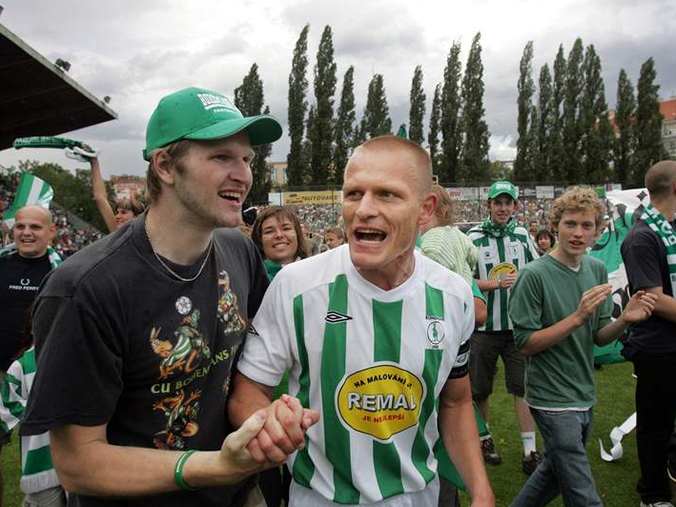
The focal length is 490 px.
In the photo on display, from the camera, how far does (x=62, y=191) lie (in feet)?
245

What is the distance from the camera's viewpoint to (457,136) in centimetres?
4169

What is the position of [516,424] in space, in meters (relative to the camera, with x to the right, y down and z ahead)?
(2.10, 2.02, 5.80)

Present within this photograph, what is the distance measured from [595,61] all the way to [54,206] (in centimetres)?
4765

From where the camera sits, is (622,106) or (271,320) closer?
(271,320)

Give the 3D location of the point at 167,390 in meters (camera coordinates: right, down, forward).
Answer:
(-0.60, 0.48, 1.72)

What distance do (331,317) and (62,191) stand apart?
84.8 metres

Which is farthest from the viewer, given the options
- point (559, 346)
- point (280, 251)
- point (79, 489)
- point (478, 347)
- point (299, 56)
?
point (299, 56)

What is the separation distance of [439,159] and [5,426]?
138 feet

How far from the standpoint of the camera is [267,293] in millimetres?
1983

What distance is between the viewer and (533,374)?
11.0 ft

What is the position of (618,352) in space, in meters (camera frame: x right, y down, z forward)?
(2.54, 0.89, 4.47)

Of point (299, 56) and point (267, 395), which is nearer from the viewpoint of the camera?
point (267, 395)

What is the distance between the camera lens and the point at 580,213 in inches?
132

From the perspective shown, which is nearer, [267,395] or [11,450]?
[267,395]

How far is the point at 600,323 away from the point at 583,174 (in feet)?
147

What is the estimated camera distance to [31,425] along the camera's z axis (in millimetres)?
1451

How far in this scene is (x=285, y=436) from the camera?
1.24m

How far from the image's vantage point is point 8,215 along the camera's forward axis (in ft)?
13.2

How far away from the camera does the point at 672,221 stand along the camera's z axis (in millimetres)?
3813

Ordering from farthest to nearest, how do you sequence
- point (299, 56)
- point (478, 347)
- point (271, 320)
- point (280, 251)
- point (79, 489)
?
point (299, 56)
point (478, 347)
point (280, 251)
point (271, 320)
point (79, 489)

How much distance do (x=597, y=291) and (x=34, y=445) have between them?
11.1 ft

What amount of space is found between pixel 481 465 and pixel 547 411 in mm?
1486
